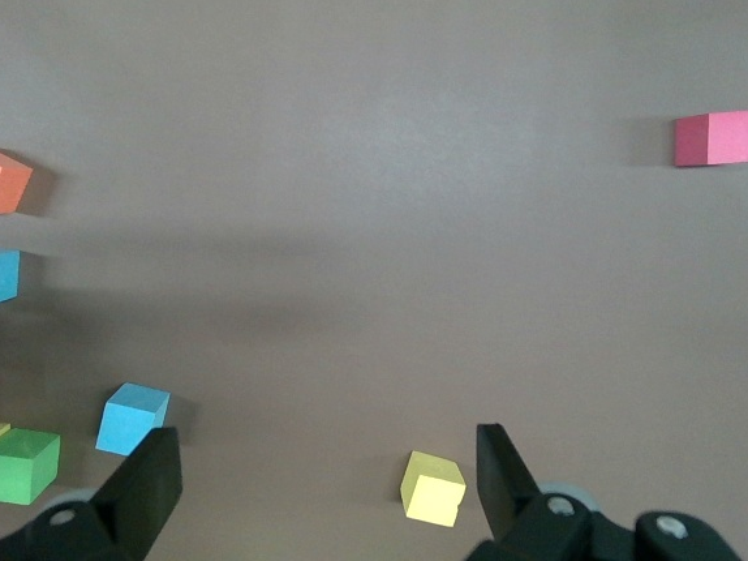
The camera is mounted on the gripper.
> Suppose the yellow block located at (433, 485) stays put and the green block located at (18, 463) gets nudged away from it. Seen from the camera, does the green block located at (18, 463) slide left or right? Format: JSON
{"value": "left"}
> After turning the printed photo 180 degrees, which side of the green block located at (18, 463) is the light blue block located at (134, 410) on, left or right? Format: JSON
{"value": "left"}
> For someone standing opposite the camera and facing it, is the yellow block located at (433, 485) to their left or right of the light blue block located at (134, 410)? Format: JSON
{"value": "left"}
